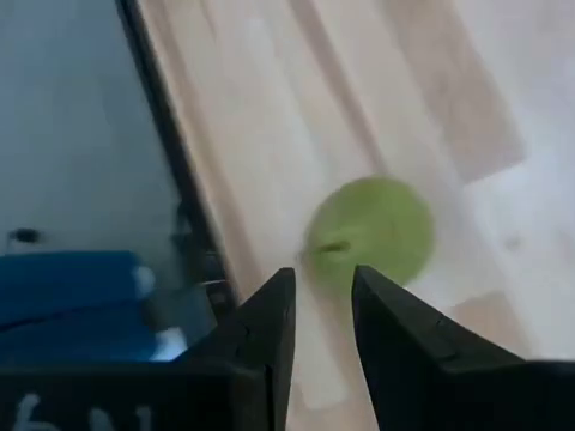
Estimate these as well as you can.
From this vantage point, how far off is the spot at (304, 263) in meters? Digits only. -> 0.293
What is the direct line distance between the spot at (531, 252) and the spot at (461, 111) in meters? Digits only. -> 0.107
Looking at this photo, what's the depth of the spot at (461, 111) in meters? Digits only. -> 0.277
